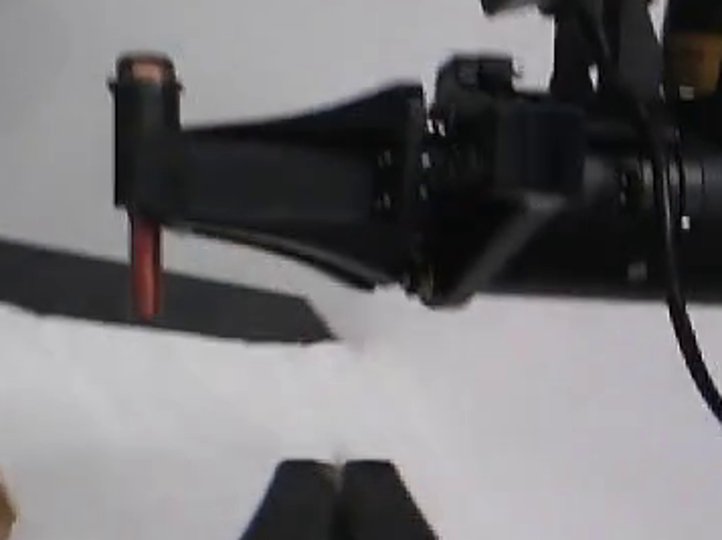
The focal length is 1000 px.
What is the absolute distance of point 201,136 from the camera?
27.7 cm

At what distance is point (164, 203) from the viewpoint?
0.897 feet

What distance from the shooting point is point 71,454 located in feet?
1.913

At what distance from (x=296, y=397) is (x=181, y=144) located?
624mm

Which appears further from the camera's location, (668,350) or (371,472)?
(668,350)

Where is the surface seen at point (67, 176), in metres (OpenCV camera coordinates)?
(-0.313, -0.099, 1.053)

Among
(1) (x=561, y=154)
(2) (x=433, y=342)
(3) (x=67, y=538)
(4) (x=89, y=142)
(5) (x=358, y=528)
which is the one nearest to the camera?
(5) (x=358, y=528)

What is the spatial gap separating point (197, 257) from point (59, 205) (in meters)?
0.193

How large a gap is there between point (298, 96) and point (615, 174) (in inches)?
23.58

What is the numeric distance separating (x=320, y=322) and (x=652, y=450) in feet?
1.045

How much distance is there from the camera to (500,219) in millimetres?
284

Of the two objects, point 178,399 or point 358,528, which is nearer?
point 358,528

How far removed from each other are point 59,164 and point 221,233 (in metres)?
0.841

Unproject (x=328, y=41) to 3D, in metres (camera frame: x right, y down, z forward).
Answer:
(-0.028, -0.198, 0.862)

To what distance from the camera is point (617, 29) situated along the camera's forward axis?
0.308 meters

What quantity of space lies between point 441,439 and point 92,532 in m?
0.331

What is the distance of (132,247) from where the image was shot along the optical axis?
279mm

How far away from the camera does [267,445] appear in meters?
0.768

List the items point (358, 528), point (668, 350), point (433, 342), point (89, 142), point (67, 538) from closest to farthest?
1. point (358, 528)
2. point (67, 538)
3. point (668, 350)
4. point (433, 342)
5. point (89, 142)

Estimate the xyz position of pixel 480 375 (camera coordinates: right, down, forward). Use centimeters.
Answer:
(9.2, 8.1, 77.6)

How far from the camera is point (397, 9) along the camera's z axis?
0.824 m

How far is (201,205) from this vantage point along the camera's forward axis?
0.276 m

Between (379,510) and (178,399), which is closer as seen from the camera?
(379,510)
